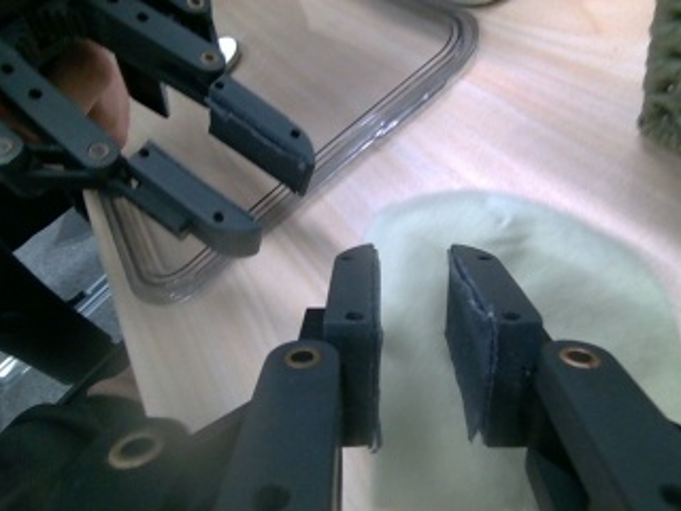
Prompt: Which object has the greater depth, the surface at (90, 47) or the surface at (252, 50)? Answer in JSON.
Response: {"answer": "surface at (252, 50)"}

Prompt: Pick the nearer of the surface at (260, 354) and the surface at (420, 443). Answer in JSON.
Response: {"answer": "surface at (420, 443)"}

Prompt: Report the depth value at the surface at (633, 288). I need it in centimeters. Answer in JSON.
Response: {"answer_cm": 11}

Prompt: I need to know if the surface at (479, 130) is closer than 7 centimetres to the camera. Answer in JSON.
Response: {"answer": false}

